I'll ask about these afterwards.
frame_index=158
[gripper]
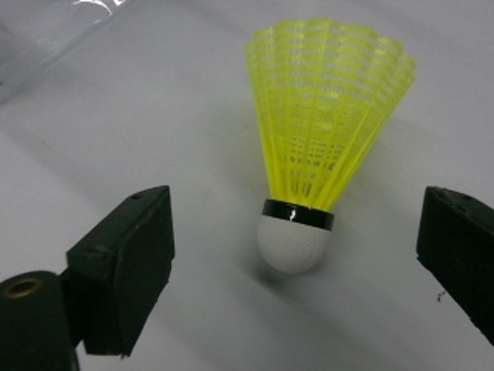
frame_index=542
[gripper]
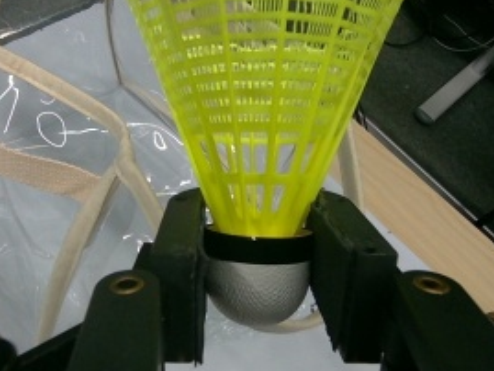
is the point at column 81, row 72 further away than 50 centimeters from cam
no
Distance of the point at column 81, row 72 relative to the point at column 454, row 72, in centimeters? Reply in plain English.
Taking depth into account, the point at column 454, row 72 and the point at column 81, row 72 are 144.3 centimeters apart.
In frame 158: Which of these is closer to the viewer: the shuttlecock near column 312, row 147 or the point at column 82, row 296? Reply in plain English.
Out of the shuttlecock near column 312, row 147 and the point at column 82, row 296, closest to the camera is the point at column 82, row 296.
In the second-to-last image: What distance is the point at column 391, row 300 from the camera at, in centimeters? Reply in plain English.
Looking through the camera, the point at column 391, row 300 is about 12.5 centimeters away.
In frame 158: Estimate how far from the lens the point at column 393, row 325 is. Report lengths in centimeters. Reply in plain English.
From the lens, the point at column 393, row 325 is about 12.2 centimeters away.
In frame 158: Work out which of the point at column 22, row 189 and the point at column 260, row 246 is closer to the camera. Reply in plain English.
Comparing the point at column 22, row 189 with the point at column 260, row 246, the nearer to the camera is the point at column 260, row 246.
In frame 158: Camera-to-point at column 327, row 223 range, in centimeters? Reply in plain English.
The z-distance from the camera to the point at column 327, row 223 is 11.3 centimeters.
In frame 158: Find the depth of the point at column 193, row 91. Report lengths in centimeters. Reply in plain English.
The point at column 193, row 91 lies at roughly 16.5 centimeters from the camera.
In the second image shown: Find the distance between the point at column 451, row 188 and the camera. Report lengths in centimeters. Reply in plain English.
The image puts the point at column 451, row 188 at a depth of 123.9 centimeters.
